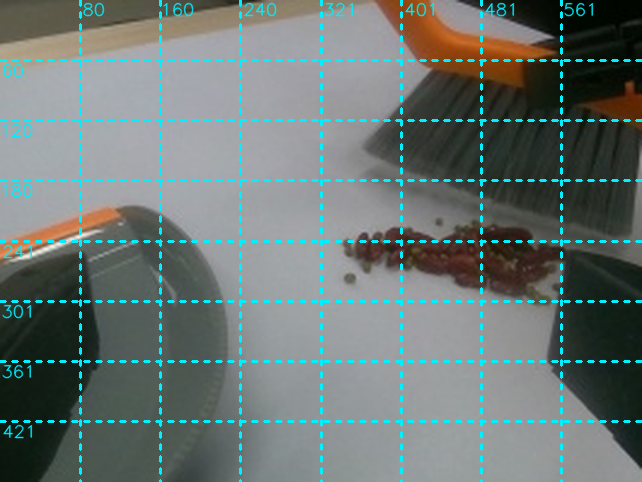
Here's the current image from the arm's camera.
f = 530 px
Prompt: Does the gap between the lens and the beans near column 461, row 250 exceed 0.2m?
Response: yes

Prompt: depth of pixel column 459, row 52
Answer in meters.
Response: 0.260m

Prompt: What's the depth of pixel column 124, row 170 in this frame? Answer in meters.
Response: 0.282m

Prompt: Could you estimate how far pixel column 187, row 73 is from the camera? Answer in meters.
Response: 0.384m

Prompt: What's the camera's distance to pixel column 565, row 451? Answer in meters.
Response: 0.197m

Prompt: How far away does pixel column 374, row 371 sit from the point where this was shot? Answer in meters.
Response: 0.208m

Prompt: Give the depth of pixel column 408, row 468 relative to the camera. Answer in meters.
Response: 0.180m

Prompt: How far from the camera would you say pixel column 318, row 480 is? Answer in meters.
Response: 0.171m

